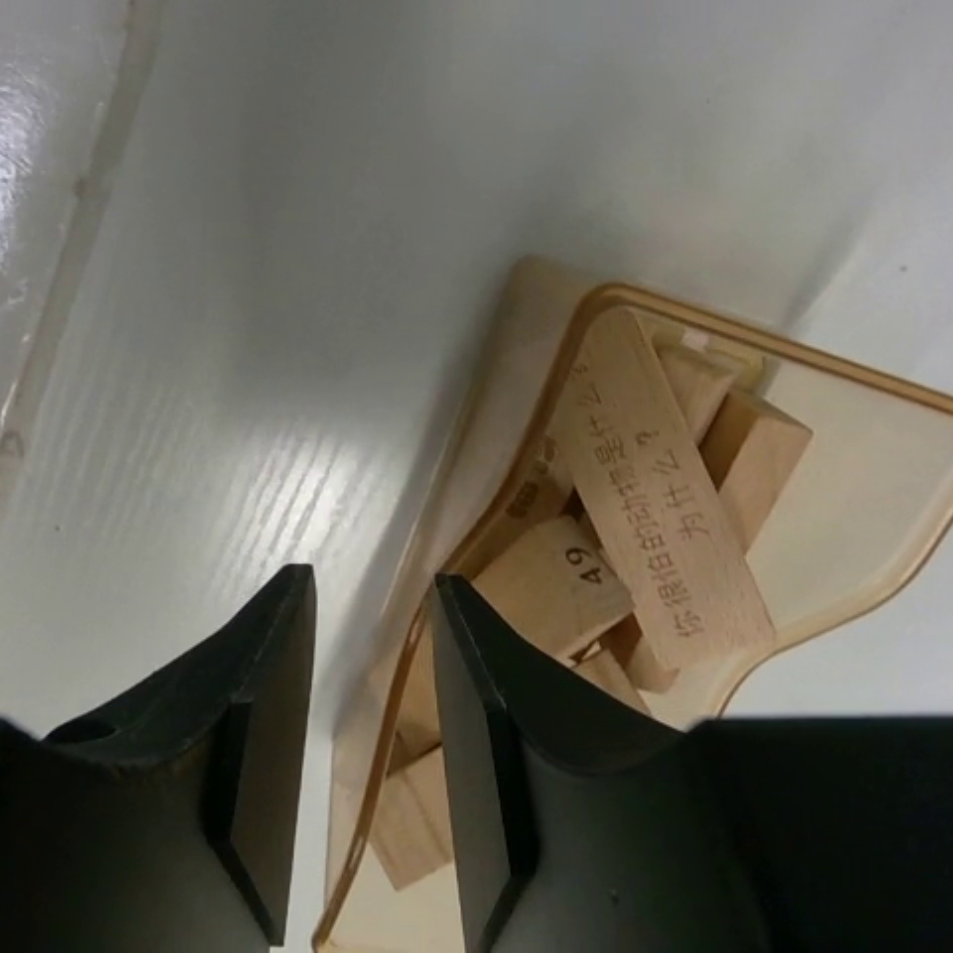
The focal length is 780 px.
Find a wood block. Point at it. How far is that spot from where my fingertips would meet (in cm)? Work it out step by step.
Where the fingertips would meet: pixel (365, 599), depth ≈ 14.9 cm
Wood block: pixel (628, 447), depth ≈ 15.6 cm
Forward = object depth − fingertip depth = 15.6 − 14.9 = 0.7 cm
Right of the fingertips ≈ 5.2 cm
Down from the fingertips ≈ -2.9 cm
Straight-line distance = √(forward² + right² + down²) = √(0.7² + 5.2² + (-2.9)²) = 6.0 cm
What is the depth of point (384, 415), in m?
0.190
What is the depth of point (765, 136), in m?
0.169
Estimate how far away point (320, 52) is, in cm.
15.8
